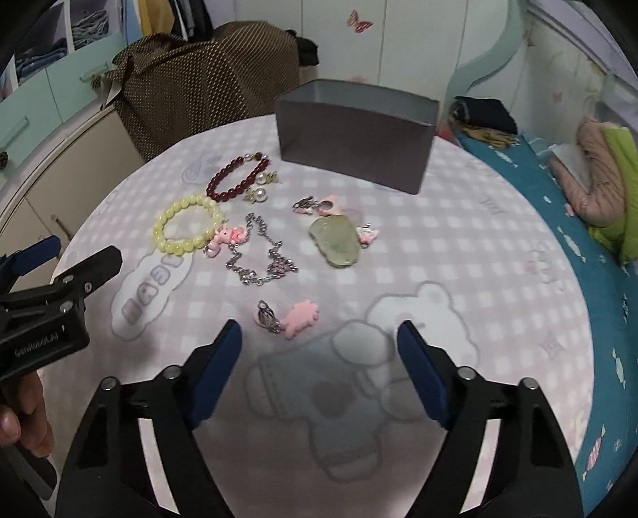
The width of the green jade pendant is 3.0 cm.
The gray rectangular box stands 6.7 cm high.
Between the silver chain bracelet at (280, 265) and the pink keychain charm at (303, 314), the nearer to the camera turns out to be the pink keychain charm.
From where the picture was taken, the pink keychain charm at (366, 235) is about 16.9 cm away.
